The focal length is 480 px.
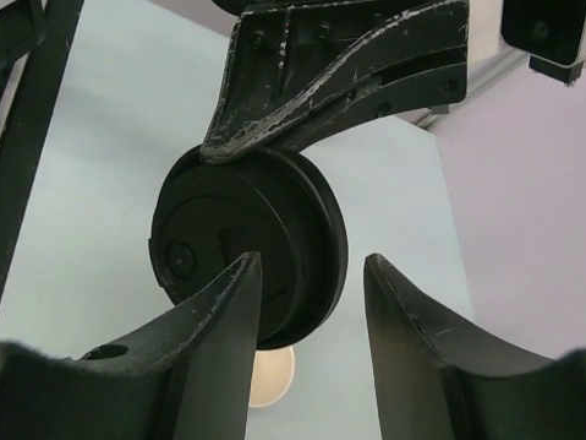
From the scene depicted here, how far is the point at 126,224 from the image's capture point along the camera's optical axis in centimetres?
54.2

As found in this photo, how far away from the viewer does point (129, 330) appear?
1.624ft

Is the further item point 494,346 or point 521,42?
point 521,42

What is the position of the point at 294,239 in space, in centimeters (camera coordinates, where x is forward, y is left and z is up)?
(17.2, -0.1, -0.7)

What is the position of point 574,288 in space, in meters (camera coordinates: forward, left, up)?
(0.690, -0.418, -0.102)

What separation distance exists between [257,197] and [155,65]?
1.839 ft

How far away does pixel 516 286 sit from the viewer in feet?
2.522

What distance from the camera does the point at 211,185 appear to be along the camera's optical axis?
0.596 feet

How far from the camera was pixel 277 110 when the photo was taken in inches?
7.32

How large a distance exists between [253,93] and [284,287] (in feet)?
0.257

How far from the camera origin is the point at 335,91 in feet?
0.641

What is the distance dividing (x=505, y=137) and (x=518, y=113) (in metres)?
0.048

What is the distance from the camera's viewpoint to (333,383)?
59.9 cm

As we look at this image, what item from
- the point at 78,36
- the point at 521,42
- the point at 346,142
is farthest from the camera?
the point at 346,142

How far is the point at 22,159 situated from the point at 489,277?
28.08 inches

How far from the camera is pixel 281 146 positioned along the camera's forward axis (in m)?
0.188

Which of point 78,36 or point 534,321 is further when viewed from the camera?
point 534,321

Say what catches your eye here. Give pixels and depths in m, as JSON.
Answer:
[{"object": "paper cup", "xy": [269, 375], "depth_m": 0.473}]
